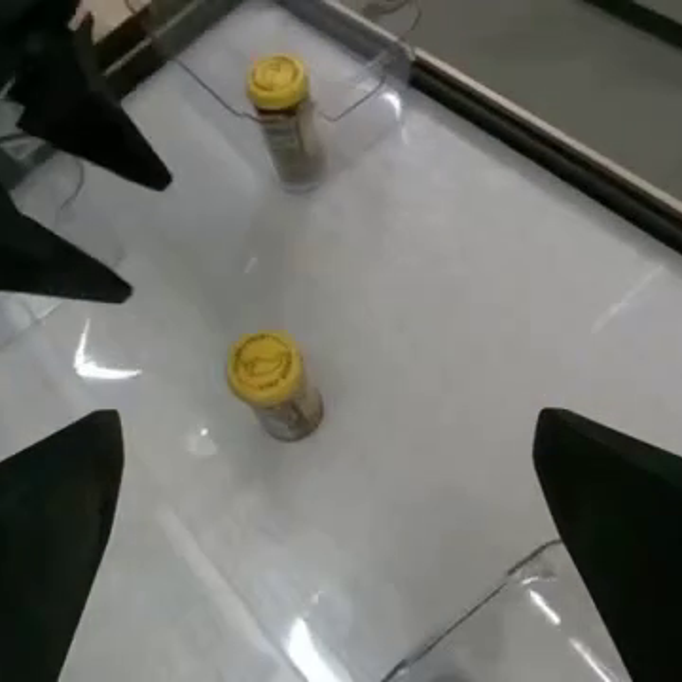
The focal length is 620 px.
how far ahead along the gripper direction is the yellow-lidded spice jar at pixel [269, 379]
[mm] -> About 255 mm
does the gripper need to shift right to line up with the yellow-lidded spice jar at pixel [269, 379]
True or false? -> False
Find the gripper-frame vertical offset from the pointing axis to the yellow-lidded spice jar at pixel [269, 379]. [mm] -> Down 102 mm
